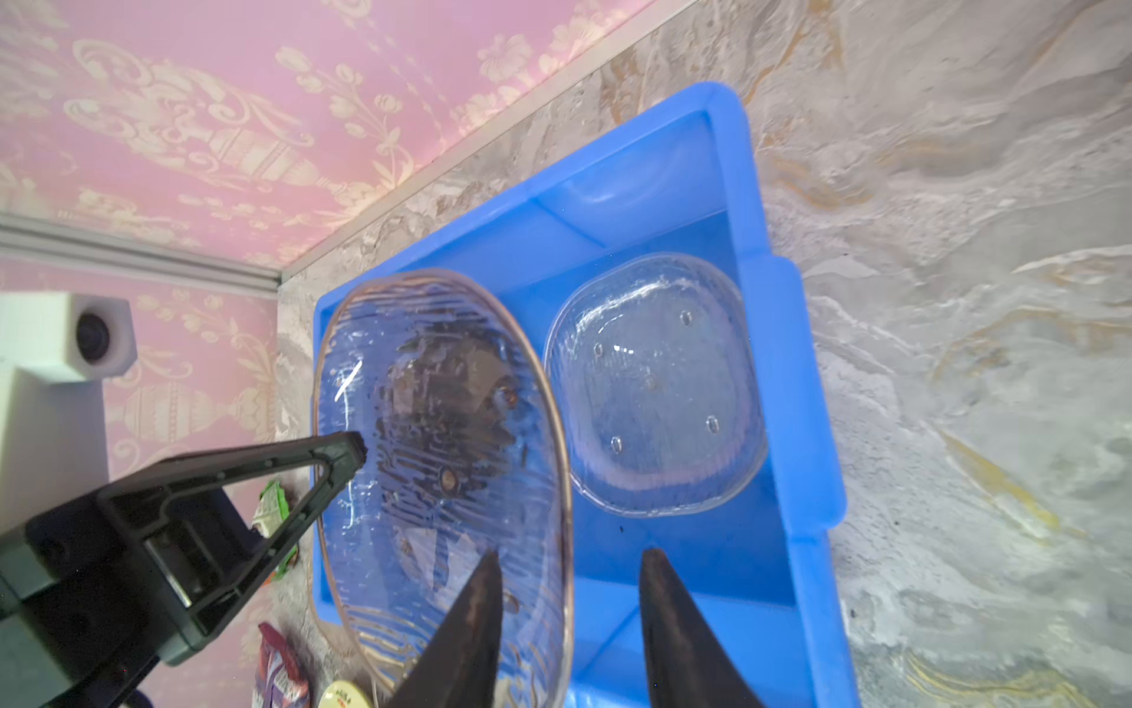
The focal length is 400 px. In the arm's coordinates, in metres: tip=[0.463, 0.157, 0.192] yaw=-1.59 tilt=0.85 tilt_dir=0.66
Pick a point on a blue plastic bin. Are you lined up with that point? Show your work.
Blue plastic bin: pixel (658, 187)
Going straight down, the gripper lands at: (564, 572)
Offset right in the image ≈ -0.017 m (measured in the arm's xy plane; from this camera angle, the point appears right of the landing spot)
Offset up in the image ≈ 0.148 m
Image right, in the arm's axes = (cos(yaw), sin(yaw)) = (cos(-1.59), sin(-1.59)) = (-0.019, -1.000)
Image up, in the arm's axes = (-sin(yaw), cos(yaw)) = (1.000, -0.019)
Move = offset right × image right + offset up × image up = -0.017 × (-0.019, -1.000) + 0.148 × (1.000, -0.019) = (0.148, 0.014) m
Goal = tip + move = (0.463, 0.157) + (0.148, 0.014) = (0.611, 0.171) m
Distance to move = √(0.148² + 0.014²) = 0.149 m
Lined up (within 0.02 m)? 0.149 ≥ 0.02, so no
